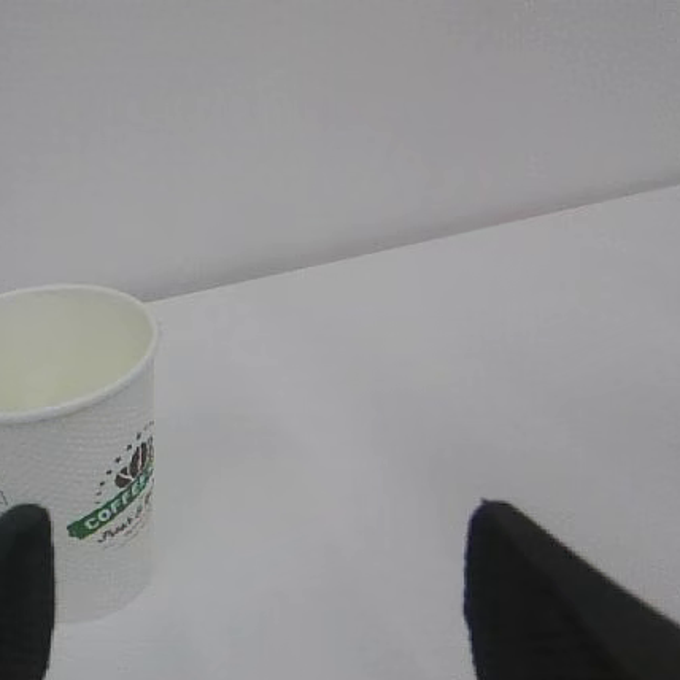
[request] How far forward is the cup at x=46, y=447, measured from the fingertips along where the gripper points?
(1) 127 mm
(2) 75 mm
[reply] (1) 127 mm
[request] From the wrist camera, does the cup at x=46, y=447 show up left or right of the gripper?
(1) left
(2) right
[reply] (1) left
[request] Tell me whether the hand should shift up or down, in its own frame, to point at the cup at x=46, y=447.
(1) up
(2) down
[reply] (2) down
